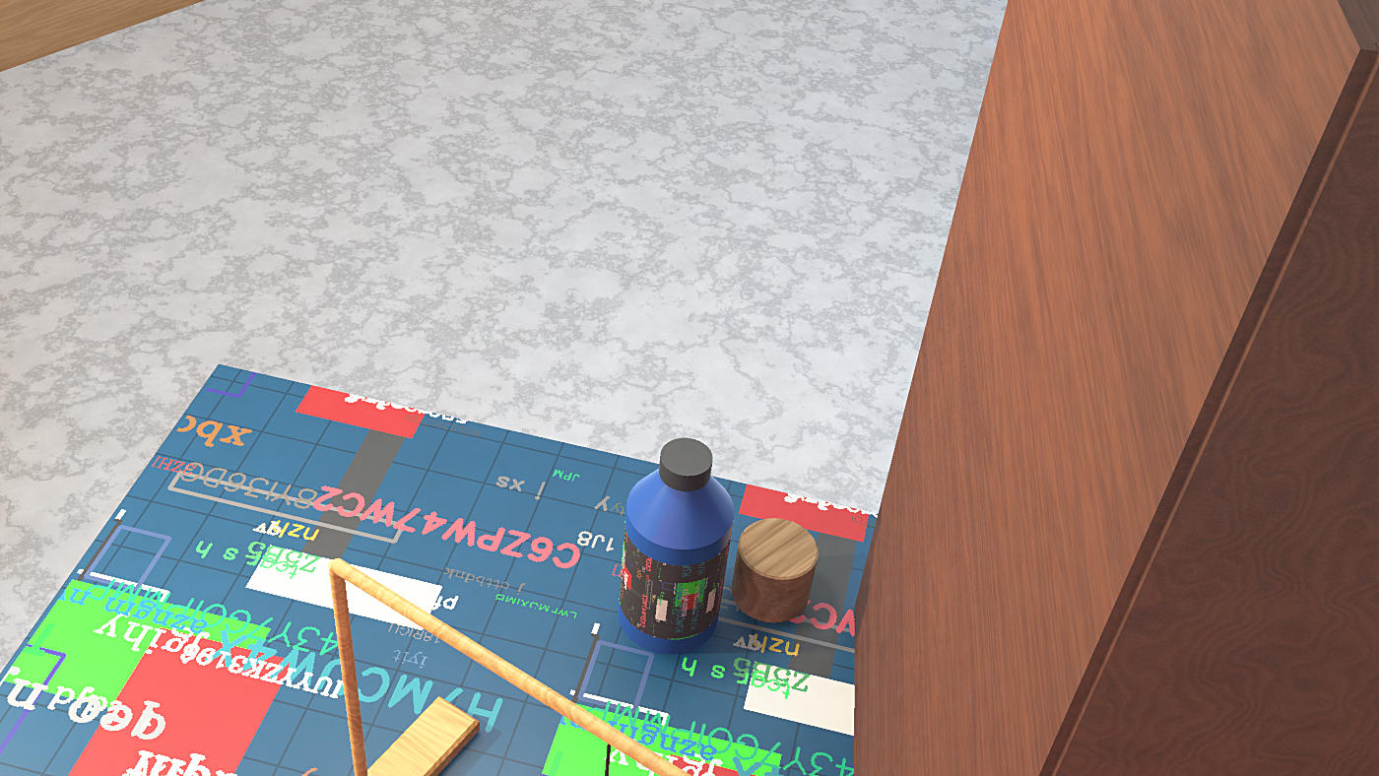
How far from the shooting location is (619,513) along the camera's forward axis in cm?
100.5

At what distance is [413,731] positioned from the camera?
85.6 cm

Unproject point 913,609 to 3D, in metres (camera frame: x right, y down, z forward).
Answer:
(0.109, 0.108, 0.729)

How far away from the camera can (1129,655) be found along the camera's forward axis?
0.41 metres

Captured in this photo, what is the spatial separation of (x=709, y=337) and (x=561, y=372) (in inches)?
10.25

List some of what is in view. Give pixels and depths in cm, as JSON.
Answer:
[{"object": "cylinder", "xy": [774, 569], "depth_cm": 92.2}]

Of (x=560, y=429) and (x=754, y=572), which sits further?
(x=560, y=429)

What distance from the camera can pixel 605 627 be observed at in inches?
36.81

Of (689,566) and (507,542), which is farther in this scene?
(507,542)

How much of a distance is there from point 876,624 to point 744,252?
1.83m

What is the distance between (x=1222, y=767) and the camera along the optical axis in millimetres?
441

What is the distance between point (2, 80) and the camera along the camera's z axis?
2841 millimetres

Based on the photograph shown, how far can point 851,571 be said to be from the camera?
3.232 feet

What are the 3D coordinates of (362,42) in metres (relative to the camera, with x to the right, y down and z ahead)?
(-0.664, -0.702, 3.044)

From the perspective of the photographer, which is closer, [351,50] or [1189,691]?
[1189,691]

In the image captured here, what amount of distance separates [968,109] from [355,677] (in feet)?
8.30

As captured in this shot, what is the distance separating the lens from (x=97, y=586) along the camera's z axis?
926 millimetres

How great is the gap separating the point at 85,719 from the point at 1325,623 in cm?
70.3
